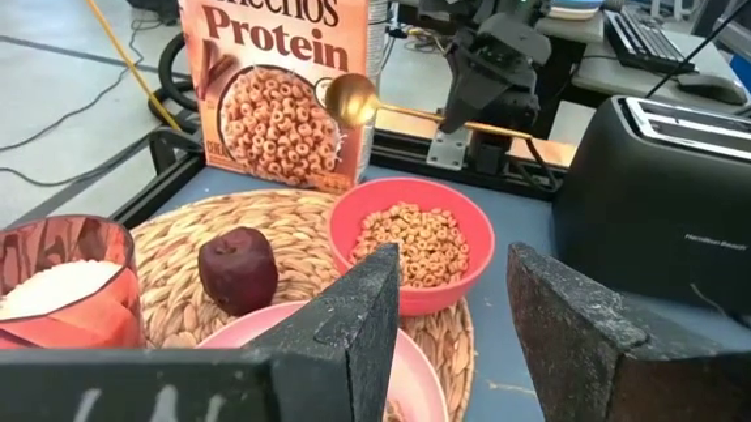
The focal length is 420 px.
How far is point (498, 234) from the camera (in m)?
0.515
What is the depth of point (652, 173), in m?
0.373
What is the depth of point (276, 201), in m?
0.492
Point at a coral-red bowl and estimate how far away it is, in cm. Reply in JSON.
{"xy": [370, 199], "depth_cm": 42.4}
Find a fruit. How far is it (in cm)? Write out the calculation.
Pixel: (237, 263)
Edges: (224, 233), (253, 309)
Size in pixels = √((253 - 224)² + (309 - 233)²) = 81 px
Physical size ≈ 6.6 cm
Distance from the camera = focal length · physical size / size in pixels = 420 · 6.6 / 81 = 34.2 cm
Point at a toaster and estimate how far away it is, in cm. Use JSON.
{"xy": [695, 208], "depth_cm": 38.0}
